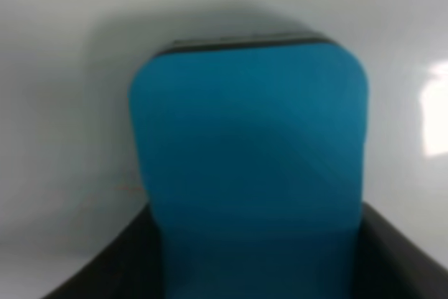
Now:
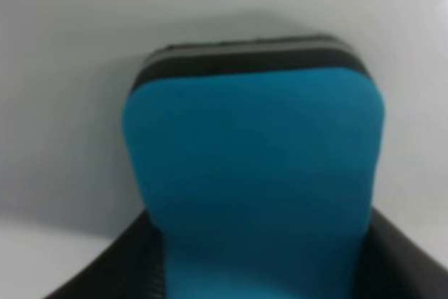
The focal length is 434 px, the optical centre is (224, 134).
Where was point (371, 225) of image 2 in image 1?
on the gripper
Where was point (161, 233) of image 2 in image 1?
on the gripper
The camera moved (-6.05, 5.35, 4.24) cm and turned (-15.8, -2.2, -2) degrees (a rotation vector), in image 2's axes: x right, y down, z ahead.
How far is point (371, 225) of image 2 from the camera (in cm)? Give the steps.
In image 1: it moves with the camera, so can't triangulate
Estimated depth ~ 10.0 cm
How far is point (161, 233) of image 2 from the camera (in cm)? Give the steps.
In image 1: it moves with the camera, so can't triangulate
Estimated depth ~ 10.1 cm
